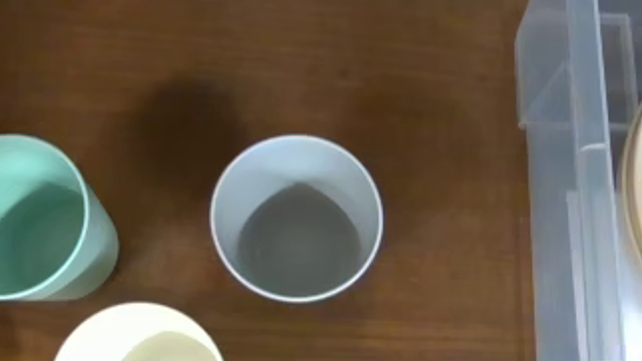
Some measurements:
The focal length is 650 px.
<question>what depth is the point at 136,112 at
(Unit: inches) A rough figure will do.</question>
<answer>about 16in</answer>
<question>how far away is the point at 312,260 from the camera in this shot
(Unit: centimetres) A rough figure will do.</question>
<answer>about 37cm</answer>
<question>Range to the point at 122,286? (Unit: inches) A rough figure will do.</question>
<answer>about 14in</answer>
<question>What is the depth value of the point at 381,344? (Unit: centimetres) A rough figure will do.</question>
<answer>about 36cm</answer>
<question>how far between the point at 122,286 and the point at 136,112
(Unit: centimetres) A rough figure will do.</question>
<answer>about 11cm</answer>
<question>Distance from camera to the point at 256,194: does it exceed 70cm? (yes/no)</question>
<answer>no</answer>
